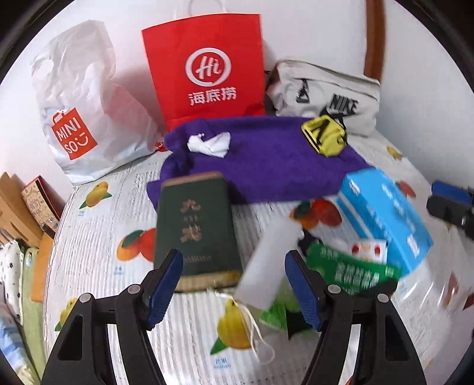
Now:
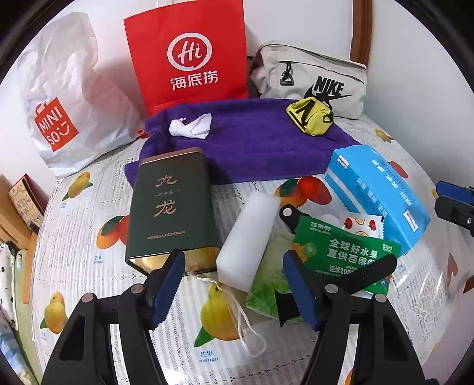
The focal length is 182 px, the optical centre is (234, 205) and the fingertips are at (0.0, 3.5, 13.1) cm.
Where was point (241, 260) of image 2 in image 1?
[257, 281]
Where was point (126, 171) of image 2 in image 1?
[148, 189]
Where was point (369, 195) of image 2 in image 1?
[376, 221]
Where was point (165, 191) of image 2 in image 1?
[190, 215]
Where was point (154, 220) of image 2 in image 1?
[180, 244]
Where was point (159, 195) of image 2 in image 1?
[184, 219]
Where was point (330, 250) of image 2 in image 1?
[336, 273]
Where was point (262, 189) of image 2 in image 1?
[278, 211]
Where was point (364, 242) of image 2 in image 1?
[368, 266]
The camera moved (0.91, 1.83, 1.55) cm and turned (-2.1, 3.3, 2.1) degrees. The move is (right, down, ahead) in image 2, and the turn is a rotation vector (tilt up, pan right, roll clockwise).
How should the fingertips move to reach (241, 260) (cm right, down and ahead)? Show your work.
Same point in image 1: (257, 281)
Lens distortion: too large to triangulate
Estimated depth ≈ 11.7 cm
Right of the camera = (x - centre x) * depth / focal length = (241 - 234) * 11.7 / 182 = 0.4 cm
Down from the camera = (y - centre y) * depth / focal length = (260 - 205) * 11.7 / 182 = 3.5 cm
Offset = (right, down, depth) - fingertips = (0.4, 3.5, 11.7) - (0.0, 3.5, 13.1) = (0.4, 0.0, -1.4) cm
Is that point where the fingertips would close? yes
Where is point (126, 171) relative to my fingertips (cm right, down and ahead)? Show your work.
Same point in image 1: (148, 189)
Lens distortion: too large to triangulate
Estimated depth ≈ 20.0 cm
Right of the camera ≈ -13.7 cm
Down from the camera ≈ -4.5 cm
Offset = (right, down, depth) - fingertips = (-13.7, -4.5, 20.0) - (0.0, 3.5, 13.1) = (-13.7, -8.0, 6.9) cm
Is that point where the fingertips would close? no
